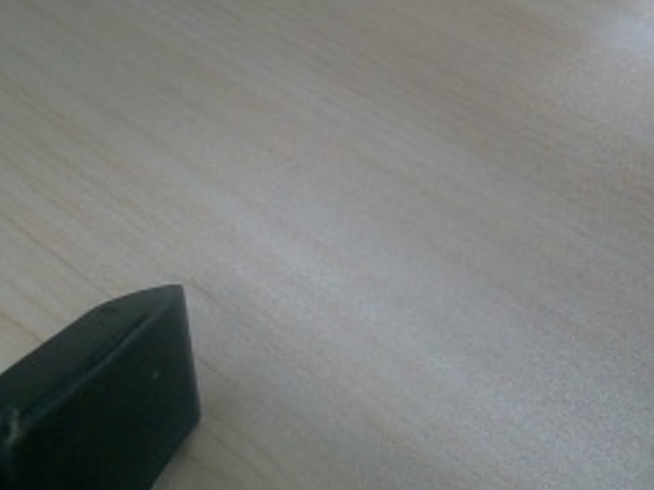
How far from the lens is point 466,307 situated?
10.2 centimetres

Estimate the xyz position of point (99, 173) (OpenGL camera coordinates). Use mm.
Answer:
(-44, 14, -126)

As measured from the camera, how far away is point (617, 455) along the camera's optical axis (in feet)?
0.28

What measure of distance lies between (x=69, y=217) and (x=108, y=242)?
10mm

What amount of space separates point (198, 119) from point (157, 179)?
0.02 meters

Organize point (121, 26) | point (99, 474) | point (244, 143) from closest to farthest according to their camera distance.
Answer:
point (99, 474)
point (244, 143)
point (121, 26)

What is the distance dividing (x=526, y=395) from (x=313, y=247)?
0.152 ft

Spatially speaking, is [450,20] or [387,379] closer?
[387,379]

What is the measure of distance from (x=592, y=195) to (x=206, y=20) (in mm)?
95

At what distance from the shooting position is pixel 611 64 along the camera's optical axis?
12.3 cm

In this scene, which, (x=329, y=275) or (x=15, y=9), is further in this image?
(x=15, y=9)

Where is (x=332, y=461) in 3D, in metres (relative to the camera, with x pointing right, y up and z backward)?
(0.001, -0.034, -0.093)

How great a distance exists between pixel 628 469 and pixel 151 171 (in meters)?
0.10

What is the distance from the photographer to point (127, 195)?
0.403 feet

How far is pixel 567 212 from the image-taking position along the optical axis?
108mm

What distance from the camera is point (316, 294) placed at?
0.351ft

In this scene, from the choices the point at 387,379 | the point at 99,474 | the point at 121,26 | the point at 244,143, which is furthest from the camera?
the point at 121,26

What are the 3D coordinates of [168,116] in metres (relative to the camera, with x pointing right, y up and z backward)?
(-0.032, 0.027, -0.131)

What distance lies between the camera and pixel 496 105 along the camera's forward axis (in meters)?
0.12

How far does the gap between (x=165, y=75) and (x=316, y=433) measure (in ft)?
0.28

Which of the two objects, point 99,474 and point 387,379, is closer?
point 99,474

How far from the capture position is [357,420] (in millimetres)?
95

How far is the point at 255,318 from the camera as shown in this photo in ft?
0.35
